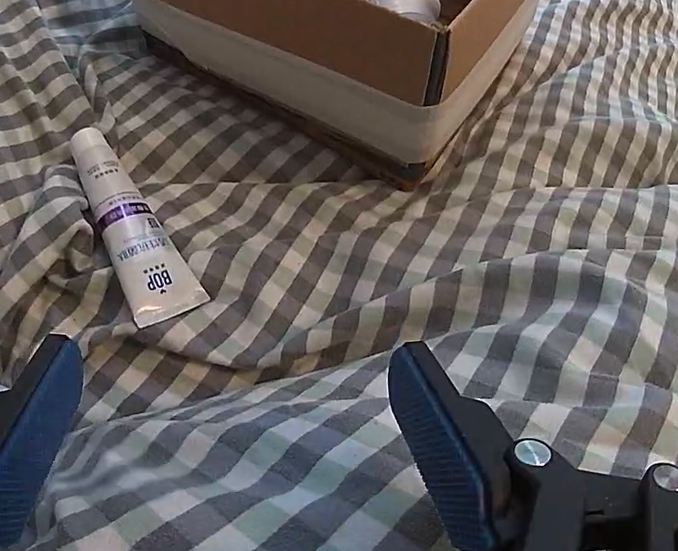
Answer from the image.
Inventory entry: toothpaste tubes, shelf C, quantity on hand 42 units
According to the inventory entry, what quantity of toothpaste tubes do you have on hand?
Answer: 42 units
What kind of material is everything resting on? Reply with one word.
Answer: Fabric
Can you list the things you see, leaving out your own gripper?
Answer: I see a white tube with a purple band, an open cardboard box with something pale inside, and a checked cloth underneath them.
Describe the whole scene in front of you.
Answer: A rumpled gray and white checked cloth fills the view, with a white squeeze tube lying on it to the left. An open brown box with a whitish band around its side sits at the top, and part of a pale object shows inside it. My two gripper fingers, with blue ridged pads, reach in from the bottom.
Give me the range from the camera to the spot at pixel 570,118.
Answer: Around 11.8 inches.
